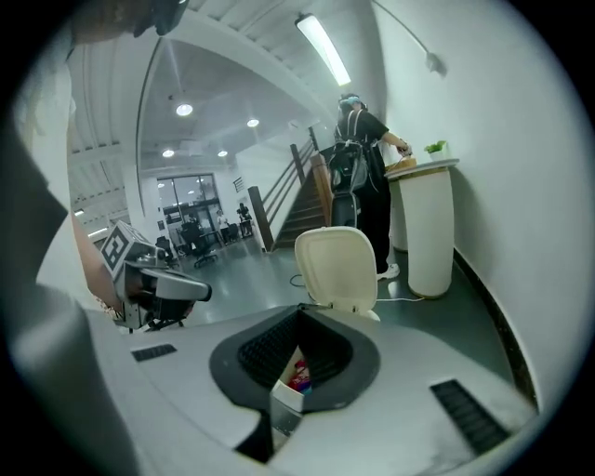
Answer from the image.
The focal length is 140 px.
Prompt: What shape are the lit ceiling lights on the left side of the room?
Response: Round

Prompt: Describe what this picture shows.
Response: A fisheye view of a white indoor room shows a gripper in the foreground, a cream chair, a person in dark clothes standing at a tall white counter, and a staircase behind.

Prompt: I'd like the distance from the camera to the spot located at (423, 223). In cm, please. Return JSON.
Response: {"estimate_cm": 61.1}

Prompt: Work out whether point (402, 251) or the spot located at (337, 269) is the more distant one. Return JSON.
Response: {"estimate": "point (402, 251)"}

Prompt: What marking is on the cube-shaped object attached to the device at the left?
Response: It has a black and white square marker pattern on it.

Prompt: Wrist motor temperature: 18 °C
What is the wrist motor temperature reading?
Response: 18 °C

